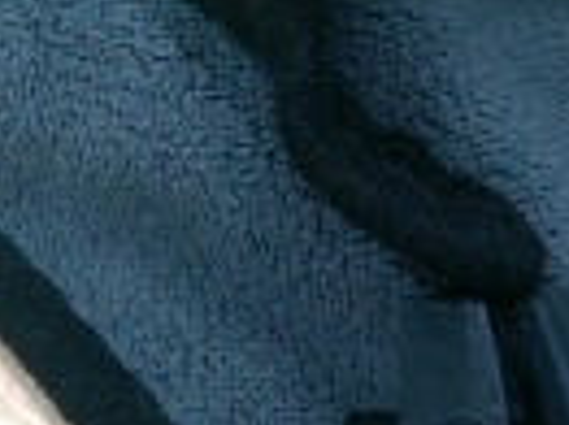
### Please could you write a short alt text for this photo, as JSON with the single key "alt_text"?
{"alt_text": "Close-up of fuzzy blue fleece-like fabric with dark trim"}

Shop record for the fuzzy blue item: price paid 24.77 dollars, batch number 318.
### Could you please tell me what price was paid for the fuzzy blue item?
The price paid for it was 24.77 dollars.

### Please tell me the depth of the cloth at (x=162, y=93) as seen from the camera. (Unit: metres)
0.117

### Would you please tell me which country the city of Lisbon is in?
Portugal

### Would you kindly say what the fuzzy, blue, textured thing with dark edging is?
It is a piece of fleece-like fabric with dark trim.

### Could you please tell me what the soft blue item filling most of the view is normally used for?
Keeping someone warm

